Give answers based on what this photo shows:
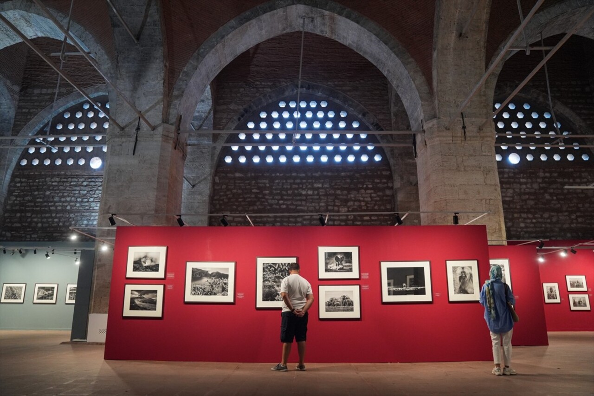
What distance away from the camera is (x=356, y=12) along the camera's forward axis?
10031 millimetres

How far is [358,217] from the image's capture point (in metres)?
15.2

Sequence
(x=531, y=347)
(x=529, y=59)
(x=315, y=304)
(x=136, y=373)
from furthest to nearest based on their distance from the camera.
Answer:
(x=529, y=59), (x=531, y=347), (x=315, y=304), (x=136, y=373)

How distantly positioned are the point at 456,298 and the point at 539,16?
25.4 ft

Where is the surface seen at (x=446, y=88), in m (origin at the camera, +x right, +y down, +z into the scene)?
(3.51, -2.57, 9.44)

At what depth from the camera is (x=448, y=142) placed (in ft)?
29.8

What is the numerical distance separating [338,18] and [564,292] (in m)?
10.4

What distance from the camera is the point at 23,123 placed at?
15.8 metres

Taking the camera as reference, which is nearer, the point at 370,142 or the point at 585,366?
the point at 585,366

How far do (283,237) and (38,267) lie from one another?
11492 mm

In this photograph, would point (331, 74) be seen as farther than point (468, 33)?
Yes

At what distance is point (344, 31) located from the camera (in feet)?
34.7

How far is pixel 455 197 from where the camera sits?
28.7 feet

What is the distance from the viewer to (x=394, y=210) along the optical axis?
14727mm

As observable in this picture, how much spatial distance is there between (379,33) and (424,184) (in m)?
3.89

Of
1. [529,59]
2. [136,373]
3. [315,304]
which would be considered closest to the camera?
[136,373]

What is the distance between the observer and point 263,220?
15.4 metres

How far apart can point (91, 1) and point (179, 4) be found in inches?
83.6

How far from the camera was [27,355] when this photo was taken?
6.71m

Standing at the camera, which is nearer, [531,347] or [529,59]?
[531,347]

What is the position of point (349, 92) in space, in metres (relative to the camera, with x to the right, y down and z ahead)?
(2.09, -4.18, 15.90)

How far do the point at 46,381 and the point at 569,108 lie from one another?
18101 mm

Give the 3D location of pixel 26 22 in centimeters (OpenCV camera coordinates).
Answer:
(-724, -469, 1072)
